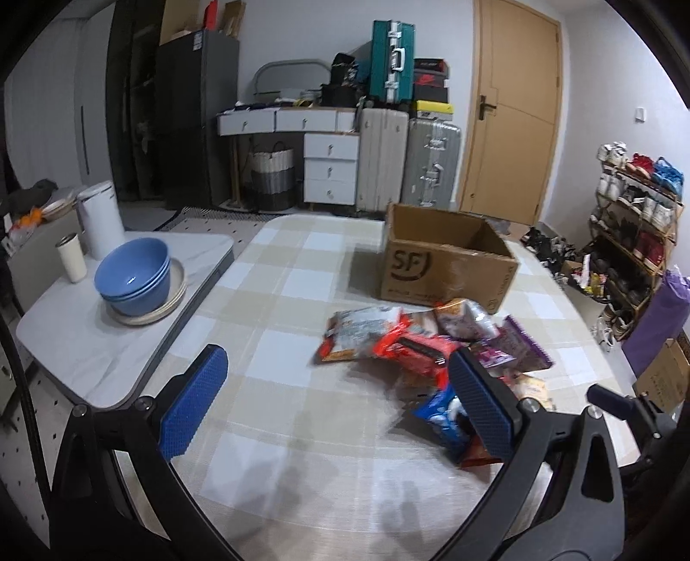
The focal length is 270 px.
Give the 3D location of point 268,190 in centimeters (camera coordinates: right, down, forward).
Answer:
(-53.9, -62.1, 190.5)

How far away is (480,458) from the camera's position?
0.176m

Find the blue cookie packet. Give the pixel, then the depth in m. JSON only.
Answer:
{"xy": [444, 414], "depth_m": 0.213}

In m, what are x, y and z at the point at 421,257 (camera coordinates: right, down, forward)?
(0.120, -0.021, 0.376)

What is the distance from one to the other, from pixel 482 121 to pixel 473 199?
0.795 meters

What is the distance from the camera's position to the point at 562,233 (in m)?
2.095

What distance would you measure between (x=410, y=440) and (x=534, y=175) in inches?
114.89

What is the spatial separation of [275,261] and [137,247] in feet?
1.132

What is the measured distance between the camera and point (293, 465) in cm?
19.6

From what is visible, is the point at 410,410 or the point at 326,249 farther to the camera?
the point at 326,249

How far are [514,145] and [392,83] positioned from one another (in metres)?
1.433

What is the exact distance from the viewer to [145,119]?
5.585 feet

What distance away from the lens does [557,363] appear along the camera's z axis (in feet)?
0.945

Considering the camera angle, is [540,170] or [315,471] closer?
[315,471]

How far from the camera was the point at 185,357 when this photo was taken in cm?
28.9

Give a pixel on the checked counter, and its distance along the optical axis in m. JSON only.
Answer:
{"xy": [276, 345], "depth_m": 0.323}

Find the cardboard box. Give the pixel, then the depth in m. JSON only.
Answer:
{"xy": [448, 263], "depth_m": 0.374}

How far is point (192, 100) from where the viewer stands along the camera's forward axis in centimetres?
145.3

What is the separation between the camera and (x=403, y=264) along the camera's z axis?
1.266 feet
